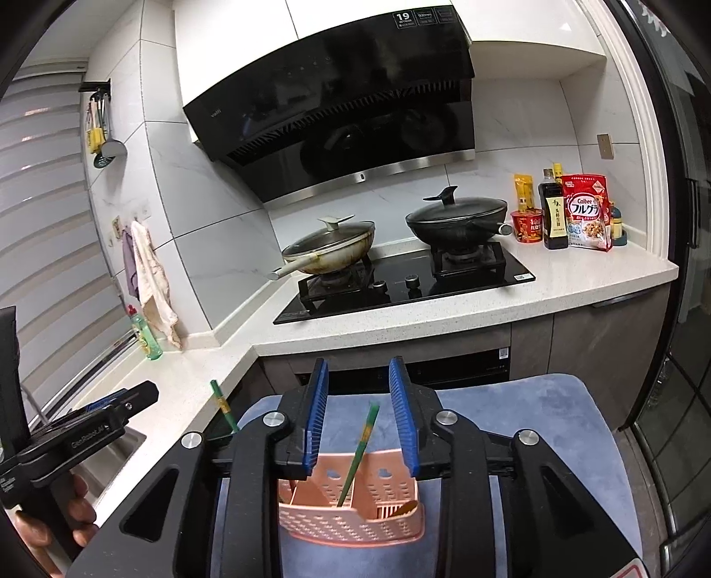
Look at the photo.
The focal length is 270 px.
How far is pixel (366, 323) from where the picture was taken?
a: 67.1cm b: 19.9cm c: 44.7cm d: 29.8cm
a
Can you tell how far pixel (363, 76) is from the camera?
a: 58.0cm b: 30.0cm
a
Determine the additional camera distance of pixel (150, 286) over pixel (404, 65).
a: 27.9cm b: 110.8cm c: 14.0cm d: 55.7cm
c
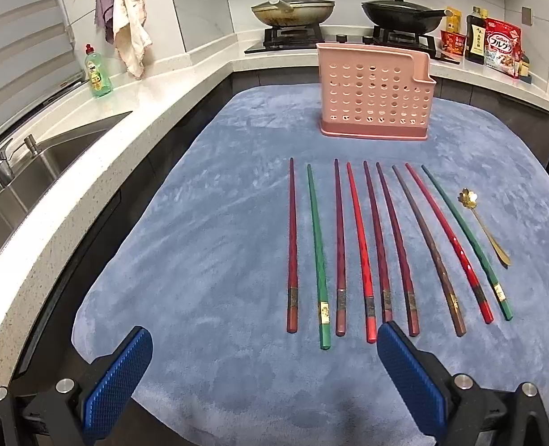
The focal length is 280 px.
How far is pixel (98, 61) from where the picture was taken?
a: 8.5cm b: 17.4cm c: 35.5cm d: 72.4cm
d
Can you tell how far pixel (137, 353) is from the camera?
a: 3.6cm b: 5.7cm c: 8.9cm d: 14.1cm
c
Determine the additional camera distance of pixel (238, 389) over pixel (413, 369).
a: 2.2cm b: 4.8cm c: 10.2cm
c
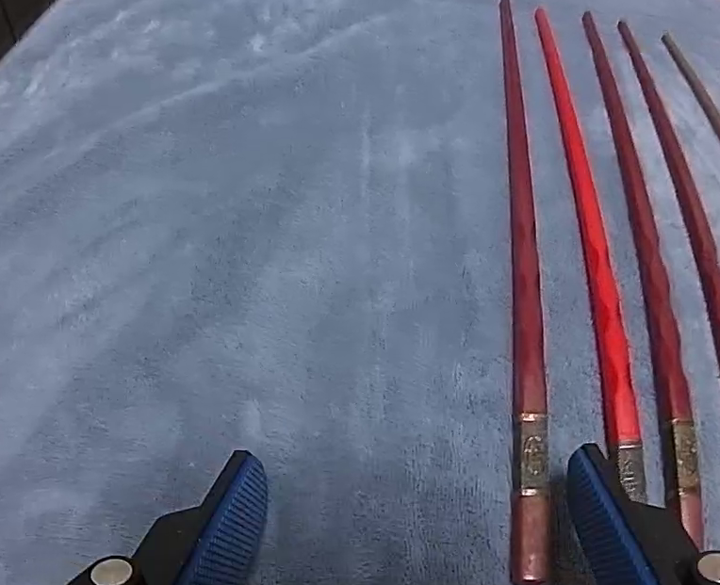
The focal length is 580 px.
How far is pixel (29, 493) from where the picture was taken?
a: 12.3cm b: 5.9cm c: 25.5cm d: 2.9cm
a
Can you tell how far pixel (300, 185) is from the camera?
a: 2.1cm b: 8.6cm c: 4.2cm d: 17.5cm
d
